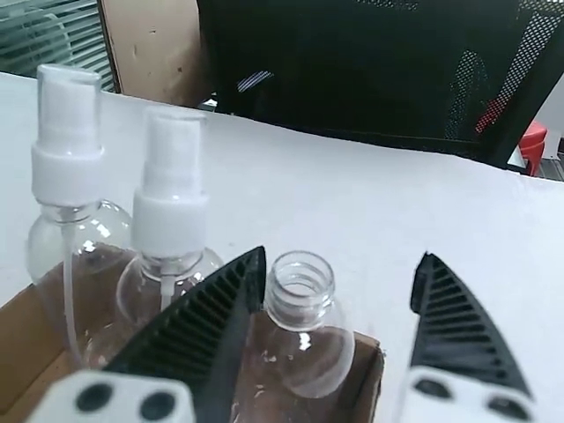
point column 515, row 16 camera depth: 41.4 centimeters.
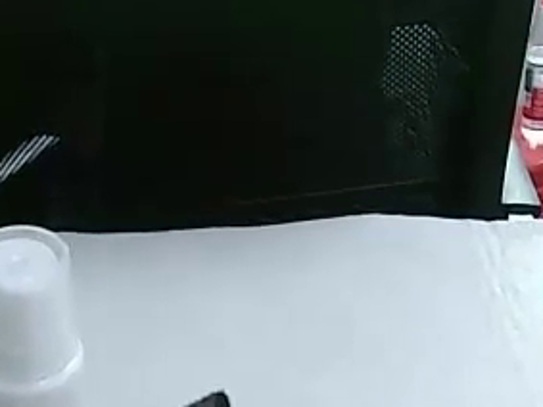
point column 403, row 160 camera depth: 61.3 centimeters.
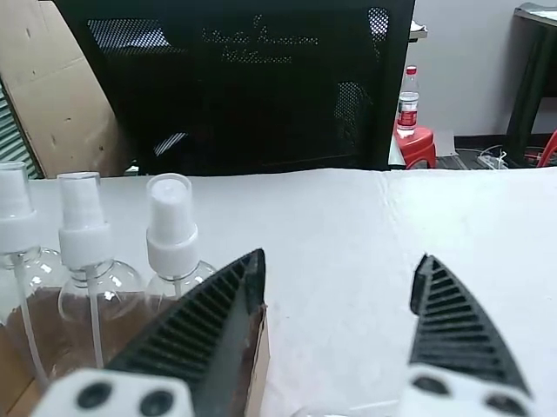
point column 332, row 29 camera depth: 47.6 centimeters.
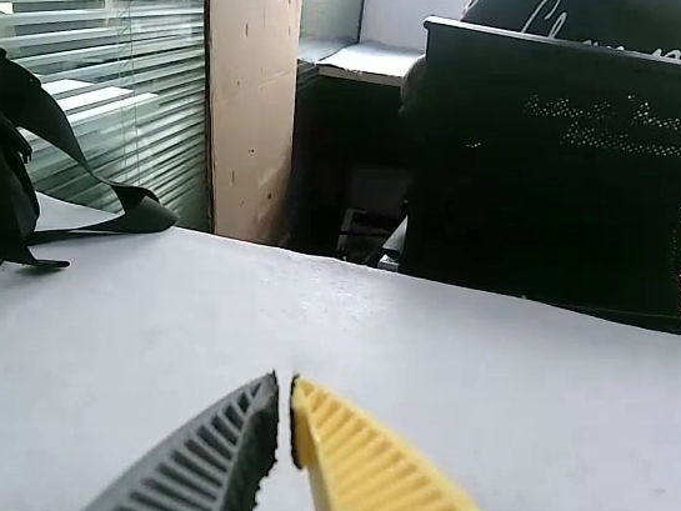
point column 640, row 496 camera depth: 31.0 centimeters.
